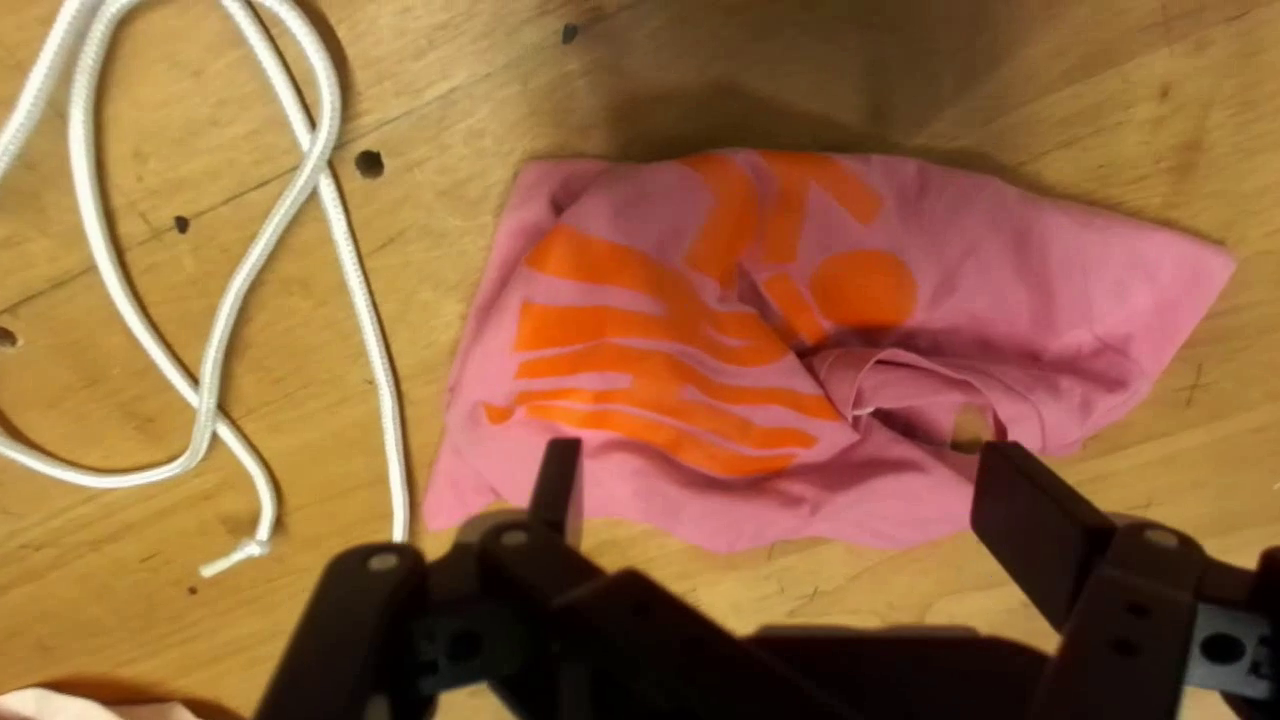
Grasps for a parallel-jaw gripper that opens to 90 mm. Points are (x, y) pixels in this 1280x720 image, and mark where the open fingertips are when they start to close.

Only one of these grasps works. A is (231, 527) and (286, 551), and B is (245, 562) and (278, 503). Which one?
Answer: A

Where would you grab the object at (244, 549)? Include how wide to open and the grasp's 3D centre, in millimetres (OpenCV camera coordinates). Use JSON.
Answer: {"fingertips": [[214, 516], [307, 550]], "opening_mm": 40, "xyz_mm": [-164, 73, 315]}

